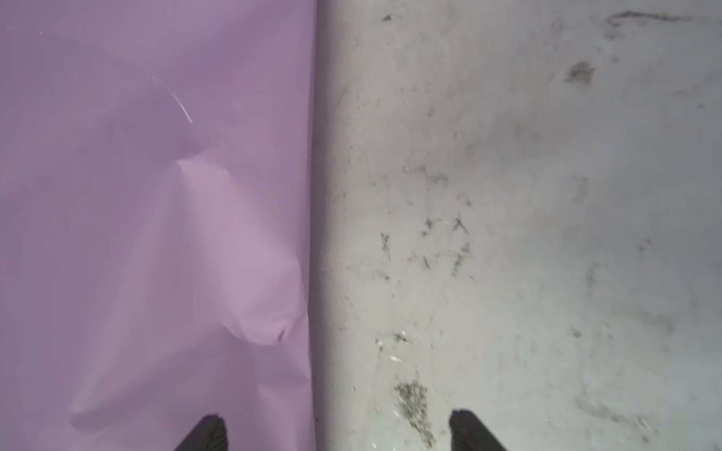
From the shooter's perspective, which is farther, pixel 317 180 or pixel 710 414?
pixel 317 180

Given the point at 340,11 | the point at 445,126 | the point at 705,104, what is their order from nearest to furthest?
the point at 705,104
the point at 445,126
the point at 340,11

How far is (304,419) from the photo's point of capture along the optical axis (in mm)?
168

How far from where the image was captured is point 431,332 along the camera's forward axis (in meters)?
0.160

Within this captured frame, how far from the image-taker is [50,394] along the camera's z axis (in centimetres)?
16.0

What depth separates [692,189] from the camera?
0.392ft

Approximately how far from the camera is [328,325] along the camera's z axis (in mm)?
186

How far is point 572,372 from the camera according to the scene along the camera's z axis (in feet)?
0.443

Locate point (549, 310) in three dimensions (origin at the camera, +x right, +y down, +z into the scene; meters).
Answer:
(0.069, 0.030, 0.138)

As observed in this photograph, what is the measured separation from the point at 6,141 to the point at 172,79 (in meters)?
0.110

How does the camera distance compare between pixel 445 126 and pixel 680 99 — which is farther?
pixel 445 126

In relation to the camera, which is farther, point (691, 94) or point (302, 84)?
point (302, 84)

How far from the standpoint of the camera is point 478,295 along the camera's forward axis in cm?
15.0

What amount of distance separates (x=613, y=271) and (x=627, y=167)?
1.31 inches

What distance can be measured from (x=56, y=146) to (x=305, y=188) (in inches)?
5.73

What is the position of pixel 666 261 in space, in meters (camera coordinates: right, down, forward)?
(0.098, 0.011, 0.123)

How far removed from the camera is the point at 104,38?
183 millimetres

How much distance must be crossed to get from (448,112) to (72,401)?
213mm

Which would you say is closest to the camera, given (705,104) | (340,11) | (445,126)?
(705,104)

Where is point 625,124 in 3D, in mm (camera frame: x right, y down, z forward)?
(88, -32, 127)

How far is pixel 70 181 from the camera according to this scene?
0.586 ft

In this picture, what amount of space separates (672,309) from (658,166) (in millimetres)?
43

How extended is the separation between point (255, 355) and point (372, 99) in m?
0.131
